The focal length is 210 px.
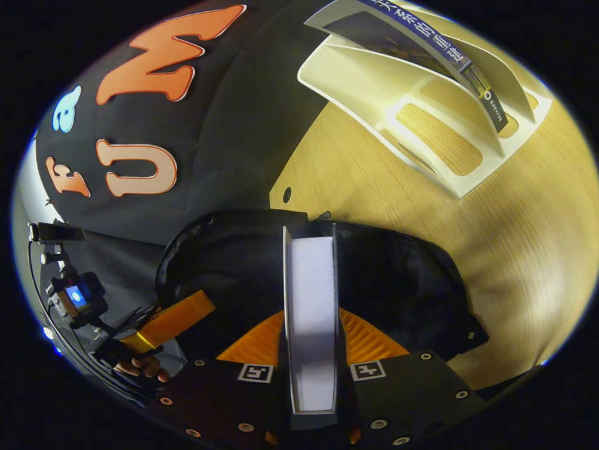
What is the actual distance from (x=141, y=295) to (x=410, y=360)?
0.985 metres

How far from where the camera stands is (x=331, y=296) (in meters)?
0.121

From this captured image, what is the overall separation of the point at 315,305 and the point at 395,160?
28.1 cm

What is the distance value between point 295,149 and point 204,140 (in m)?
0.305

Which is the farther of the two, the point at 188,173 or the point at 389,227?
the point at 188,173

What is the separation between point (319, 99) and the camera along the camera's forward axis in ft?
1.538

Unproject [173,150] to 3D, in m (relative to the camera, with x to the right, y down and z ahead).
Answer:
(-0.378, -0.255, 0.471)

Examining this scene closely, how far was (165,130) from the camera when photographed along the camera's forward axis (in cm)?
39.8

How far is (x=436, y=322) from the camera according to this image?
0.148 metres

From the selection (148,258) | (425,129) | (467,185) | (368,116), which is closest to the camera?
(467,185)

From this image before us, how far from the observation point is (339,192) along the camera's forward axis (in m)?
0.410

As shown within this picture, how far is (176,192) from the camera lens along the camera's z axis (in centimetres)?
63.5

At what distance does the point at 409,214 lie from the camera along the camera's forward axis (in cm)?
25.3

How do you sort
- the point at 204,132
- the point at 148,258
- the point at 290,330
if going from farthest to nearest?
the point at 148,258, the point at 204,132, the point at 290,330

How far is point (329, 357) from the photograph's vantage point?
103mm

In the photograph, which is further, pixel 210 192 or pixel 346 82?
pixel 210 192

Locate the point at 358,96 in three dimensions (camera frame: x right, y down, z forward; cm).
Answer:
(9.3, -23.7, 25.0)

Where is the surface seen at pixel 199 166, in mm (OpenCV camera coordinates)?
(-329, -219, 573)

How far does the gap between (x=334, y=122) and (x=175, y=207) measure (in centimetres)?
68.5

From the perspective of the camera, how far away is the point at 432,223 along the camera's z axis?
0.218m

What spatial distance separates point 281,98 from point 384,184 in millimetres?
389

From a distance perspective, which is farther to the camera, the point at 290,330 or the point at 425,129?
the point at 425,129

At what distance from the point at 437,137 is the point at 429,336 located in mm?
286
